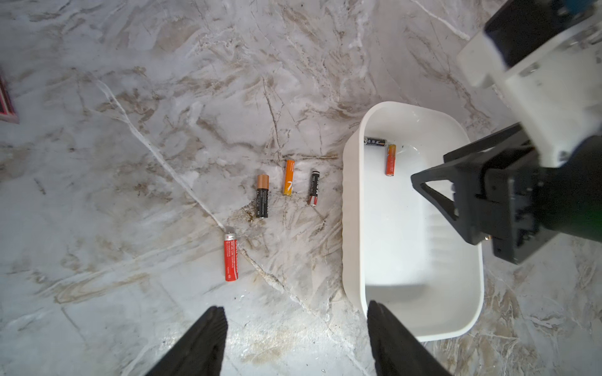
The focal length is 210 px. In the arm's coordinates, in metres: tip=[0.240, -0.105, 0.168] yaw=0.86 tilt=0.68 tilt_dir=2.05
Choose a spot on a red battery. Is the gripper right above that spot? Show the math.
Red battery: pixel (230, 251)
Spot straight below the gripper: (258, 264)
Error right in the picture: about -0.031 m
Error up in the picture: about 0.015 m
Picture right, in the arm's axes = (cos(yaw), sin(yaw)) = (cos(0.86), sin(0.86)) = (0.652, 0.758)
Picture up, in the arm's axes = (-sin(yaw), cos(yaw)) = (-0.758, 0.652)
Move = error right * picture right + error up * picture up = -0.031 * (0.652, 0.758) + 0.015 * (-0.758, 0.652) = (-0.032, -0.014) m
Goal = tip + move = (0.240, -0.105) + (-0.032, -0.014) = (0.208, -0.119) m
Distance to move = sqrt((-0.032)^2 + (-0.014)^2) = 0.035 m
Lined up (within 0.02 m)? 0.035 >= 0.02, so no
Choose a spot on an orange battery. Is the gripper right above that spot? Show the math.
Orange battery: pixel (287, 192)
Spot straight below the gripper: (258, 264)
Error right in the picture: about 0.031 m
Error up in the picture: about 0.078 m
Picture right, in the arm's axes = (cos(yaw), sin(yaw)) = (cos(0.86), sin(0.86)) = (0.652, 0.758)
Picture up, in the arm's axes = (-sin(yaw), cos(yaw)) = (-0.758, 0.652)
Move = error right * picture right + error up * picture up = 0.031 * (0.652, 0.758) + 0.078 * (-0.758, 0.652) = (-0.039, 0.074) m
Goal = tip + move = (0.240, -0.105) + (-0.039, 0.074) = (0.201, -0.031) m
Distance to move = sqrt((-0.039)^2 + 0.074^2) = 0.084 m
Lined up (within 0.02 m)? 0.084 >= 0.02, so no
